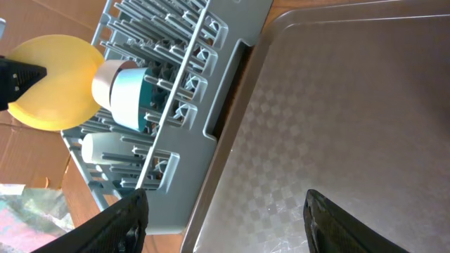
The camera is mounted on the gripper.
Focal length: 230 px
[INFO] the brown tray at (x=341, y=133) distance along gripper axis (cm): 14.1
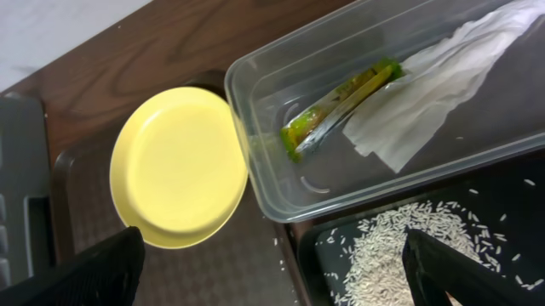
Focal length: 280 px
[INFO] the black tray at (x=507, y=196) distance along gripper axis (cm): 12.5
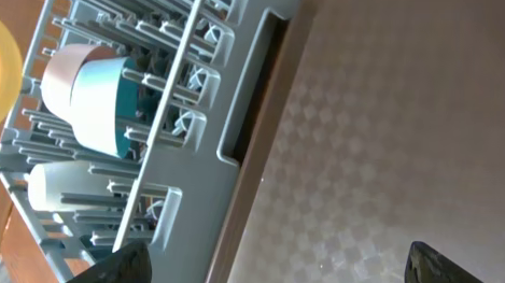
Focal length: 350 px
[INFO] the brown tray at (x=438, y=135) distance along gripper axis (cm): 14.6
